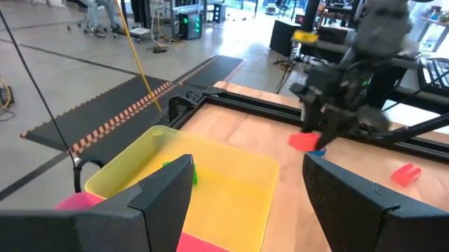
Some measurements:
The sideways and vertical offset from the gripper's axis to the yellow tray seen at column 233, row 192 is 0.1 centimeters to the right and 19.5 centimeters down.
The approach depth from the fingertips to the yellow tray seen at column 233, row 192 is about 25.2 centimeters.
